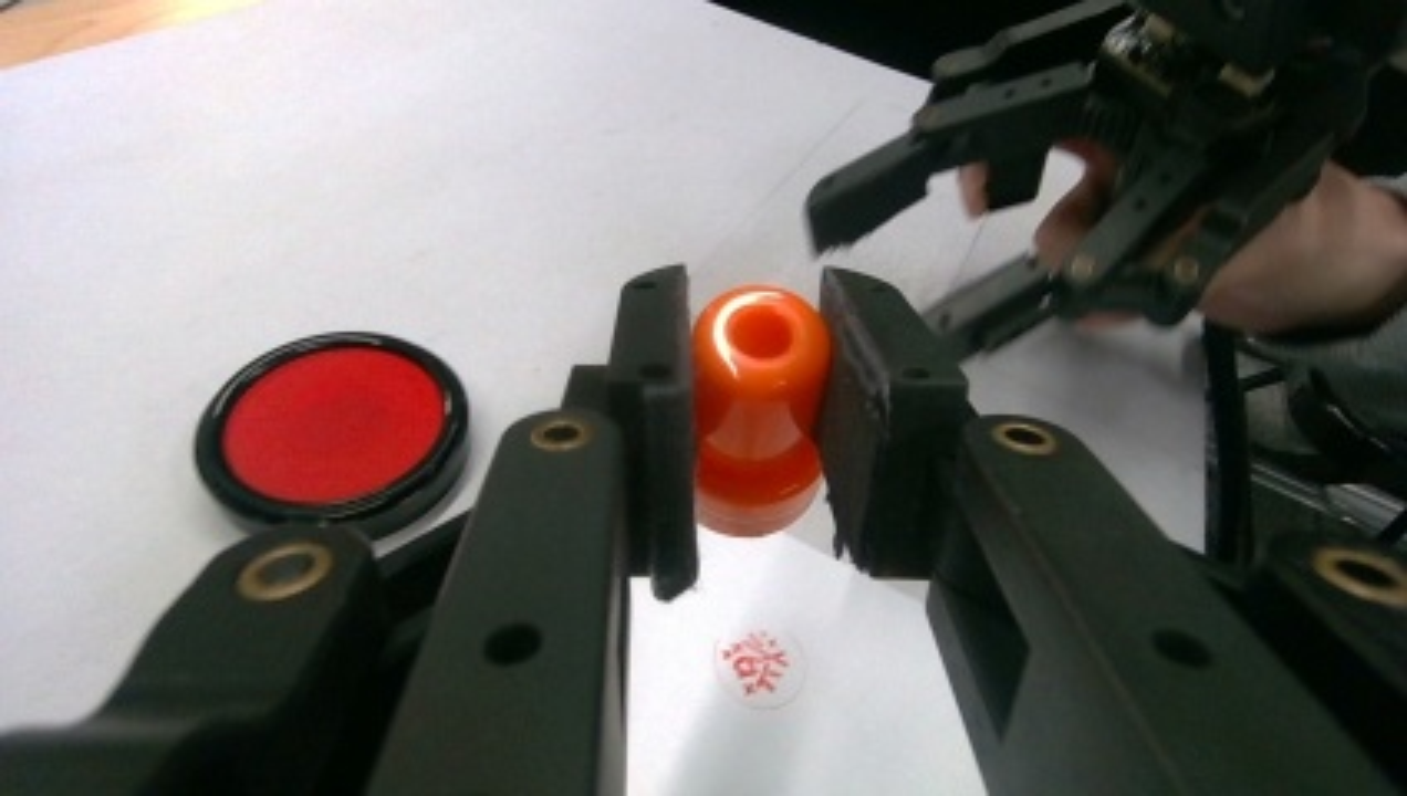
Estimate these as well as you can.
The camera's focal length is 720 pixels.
[request] Which direction, right or left, would you tug the red disc to get it nearer the middle of the image?
[reply] right
[request] To centre the red disc by trimming the frame, which side should I trim, right or left?
[reply] right
